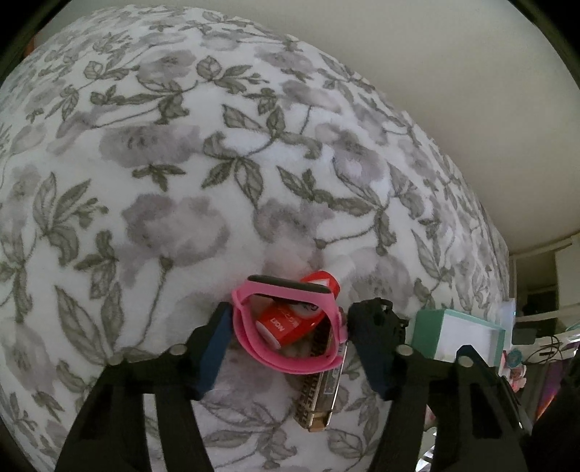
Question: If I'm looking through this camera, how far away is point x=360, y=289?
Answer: 6.3 in

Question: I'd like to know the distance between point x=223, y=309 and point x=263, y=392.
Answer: 2.5 in

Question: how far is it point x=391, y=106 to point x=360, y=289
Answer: 10.7 in

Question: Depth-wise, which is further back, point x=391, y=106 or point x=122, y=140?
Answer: point x=391, y=106

